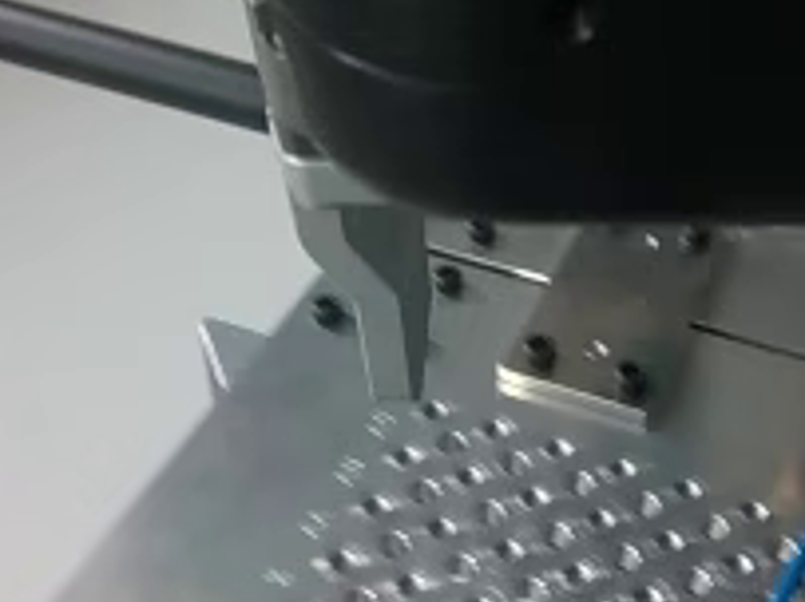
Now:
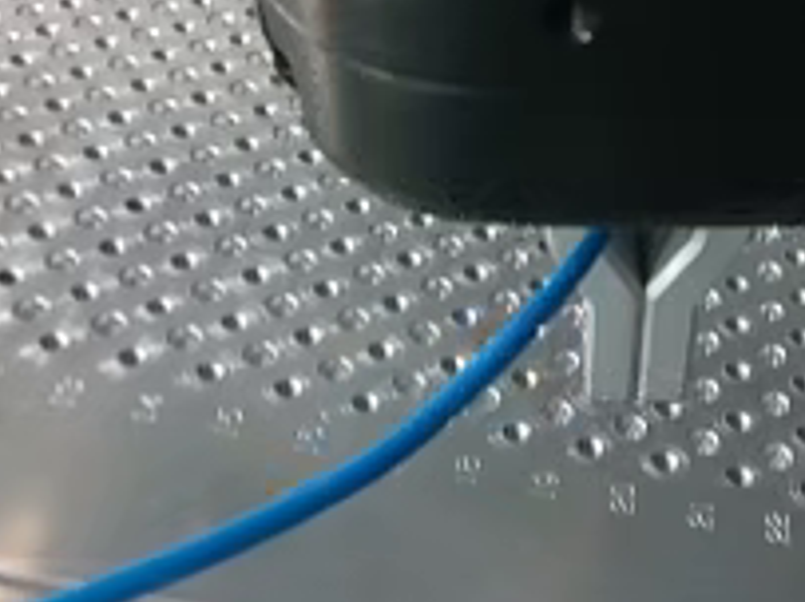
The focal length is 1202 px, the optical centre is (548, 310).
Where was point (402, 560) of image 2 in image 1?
out of view
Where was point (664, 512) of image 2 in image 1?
out of view
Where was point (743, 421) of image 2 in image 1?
out of view
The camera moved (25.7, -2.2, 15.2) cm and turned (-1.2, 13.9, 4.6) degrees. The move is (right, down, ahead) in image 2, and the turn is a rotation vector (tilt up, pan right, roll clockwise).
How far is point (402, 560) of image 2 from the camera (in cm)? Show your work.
Same point in image 1: out of view, so can't triangulate
Depth ~ 27.7 cm
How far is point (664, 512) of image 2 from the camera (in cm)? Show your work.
Same point in image 1: out of view, so can't triangulate
Depth ~ 30.1 cm
